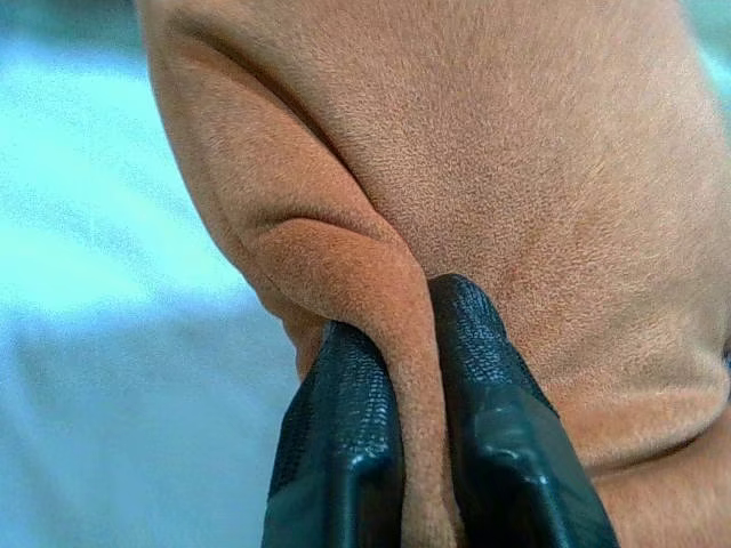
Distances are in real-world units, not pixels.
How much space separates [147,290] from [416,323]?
42.6 centimetres

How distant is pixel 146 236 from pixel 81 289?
9.4 cm

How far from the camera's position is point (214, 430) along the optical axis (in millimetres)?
348

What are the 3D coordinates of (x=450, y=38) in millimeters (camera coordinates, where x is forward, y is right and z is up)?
(97, 17, 50)

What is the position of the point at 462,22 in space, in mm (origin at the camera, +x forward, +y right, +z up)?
(98, 19, 54)

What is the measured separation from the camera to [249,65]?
3.67 inches

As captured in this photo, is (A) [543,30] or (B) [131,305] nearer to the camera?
(A) [543,30]

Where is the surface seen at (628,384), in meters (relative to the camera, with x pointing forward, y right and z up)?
(0.106, 0.059, -0.025)

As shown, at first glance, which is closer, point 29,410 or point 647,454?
point 647,454

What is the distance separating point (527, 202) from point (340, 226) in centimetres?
4.5

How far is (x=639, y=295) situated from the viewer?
0.355 feet

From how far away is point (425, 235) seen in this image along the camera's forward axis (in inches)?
3.69

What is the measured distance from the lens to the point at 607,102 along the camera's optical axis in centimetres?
11.0

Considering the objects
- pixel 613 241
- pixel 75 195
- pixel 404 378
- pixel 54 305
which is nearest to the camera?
pixel 404 378

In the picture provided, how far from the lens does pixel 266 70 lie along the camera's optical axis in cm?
9.3

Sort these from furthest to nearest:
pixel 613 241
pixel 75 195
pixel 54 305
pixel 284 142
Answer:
pixel 75 195 → pixel 54 305 → pixel 613 241 → pixel 284 142

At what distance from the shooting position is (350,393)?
61 millimetres

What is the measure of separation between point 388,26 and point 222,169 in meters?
0.04

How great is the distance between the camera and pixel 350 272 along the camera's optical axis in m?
0.07

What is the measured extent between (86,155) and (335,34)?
56.8cm

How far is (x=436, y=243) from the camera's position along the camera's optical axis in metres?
0.10

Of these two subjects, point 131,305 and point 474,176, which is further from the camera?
point 131,305
